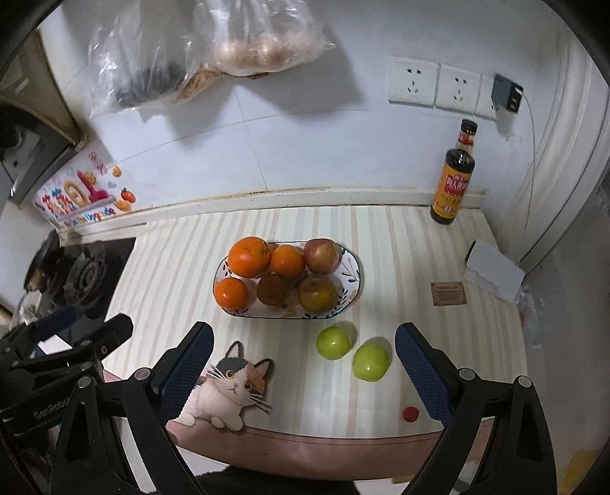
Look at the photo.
1. How much jaw opening does the bright shiny orange at (248, 258) require? Answer in cm.
8.1 cm
2. What's the range from the camera to the small brown card? Answer in cm.
38.0 cm
3. Need depth of the sauce bottle from the camera. Answer in cm.
34.2 cm
